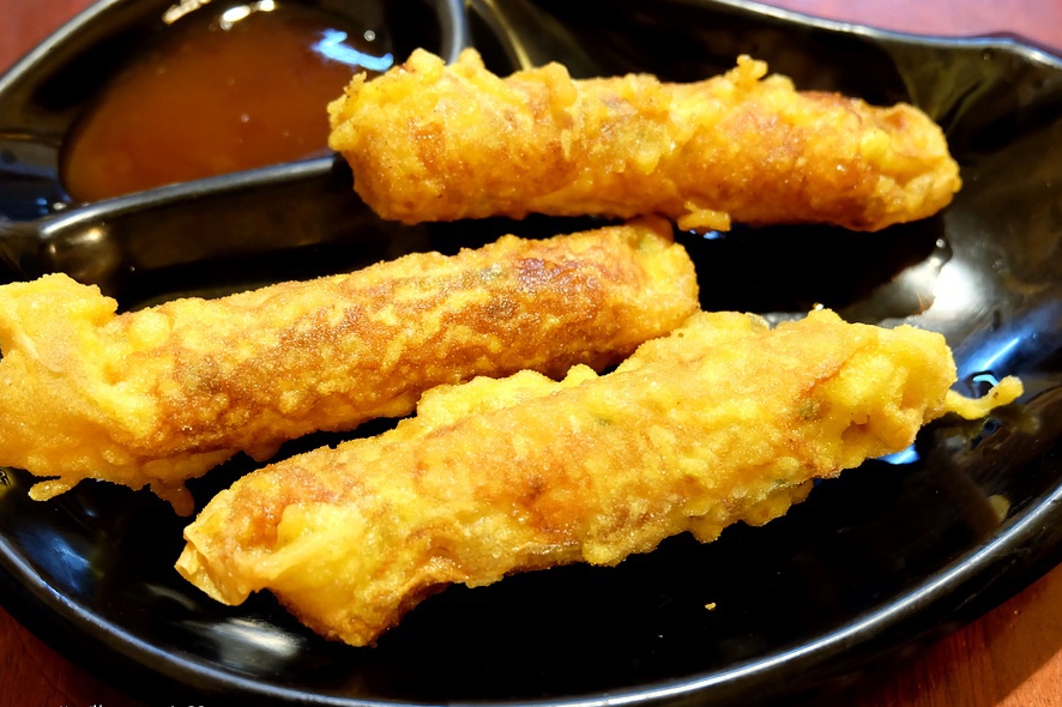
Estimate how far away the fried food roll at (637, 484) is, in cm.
20.4
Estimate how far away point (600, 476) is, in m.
0.190
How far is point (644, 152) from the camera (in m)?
0.245
